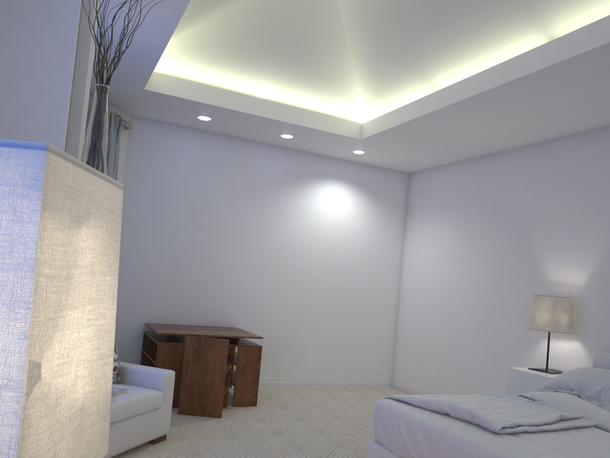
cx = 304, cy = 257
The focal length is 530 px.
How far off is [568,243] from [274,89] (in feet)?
9.08

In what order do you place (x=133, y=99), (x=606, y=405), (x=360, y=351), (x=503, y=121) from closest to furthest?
(x=606, y=405) → (x=503, y=121) → (x=133, y=99) → (x=360, y=351)

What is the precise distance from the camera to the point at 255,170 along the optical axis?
17.7 ft

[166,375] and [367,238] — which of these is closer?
[166,375]

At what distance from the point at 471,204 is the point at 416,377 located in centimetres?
195

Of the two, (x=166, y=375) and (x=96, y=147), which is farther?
(x=166, y=375)

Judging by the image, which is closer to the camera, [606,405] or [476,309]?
[606,405]

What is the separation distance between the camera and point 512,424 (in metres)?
2.38

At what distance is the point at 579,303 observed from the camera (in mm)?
4062

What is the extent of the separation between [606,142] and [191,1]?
3.18m

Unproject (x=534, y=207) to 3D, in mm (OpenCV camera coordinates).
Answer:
(1978, -426, 4543)

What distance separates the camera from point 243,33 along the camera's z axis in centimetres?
412

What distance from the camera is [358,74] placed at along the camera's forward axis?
4.60 meters

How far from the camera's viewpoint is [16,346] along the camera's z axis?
1.37 feet

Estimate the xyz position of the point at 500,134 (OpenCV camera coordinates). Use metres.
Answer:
(1.64, -1.03, 4.44)

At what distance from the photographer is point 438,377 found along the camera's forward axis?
543 cm

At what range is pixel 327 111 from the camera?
4.95 meters

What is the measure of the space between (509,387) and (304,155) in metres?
3.06

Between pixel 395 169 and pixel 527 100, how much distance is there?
2.50 metres

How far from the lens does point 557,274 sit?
14.0ft

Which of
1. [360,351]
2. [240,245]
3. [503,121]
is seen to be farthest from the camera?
[360,351]

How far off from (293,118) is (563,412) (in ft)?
10.4

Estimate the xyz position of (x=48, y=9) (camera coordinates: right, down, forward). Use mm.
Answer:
(-458, -442, 943)
